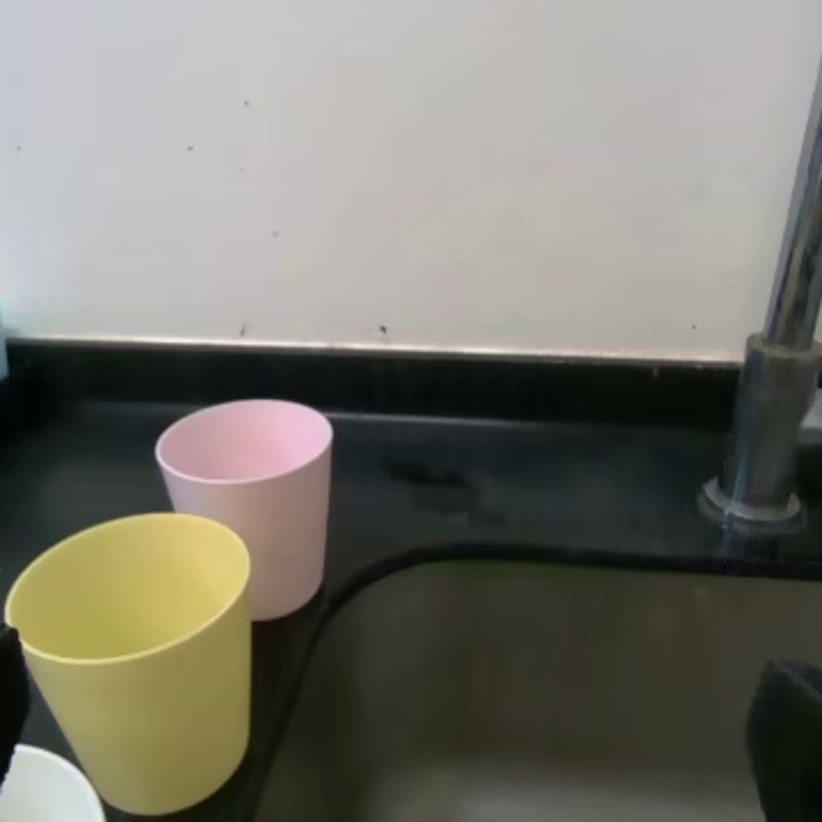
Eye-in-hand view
(1) If this photo were rotated 90 degrees counterclockwise, would the faucet be above or below the yellow cup near column 129, row 603?
A: above
B: below
Solution: A
(2) Suppose the gripper grabbed at its current spot and missed the faucet; from the camera's view, was the faucet to the right or left of the miss?
A: left
B: right
Solution: B
(3) Suppose the photo is turned upside down. Does the yellow cup near column 129, row 603 end up nearer the top than the faucet?
A: no
B: yes
Solution: B
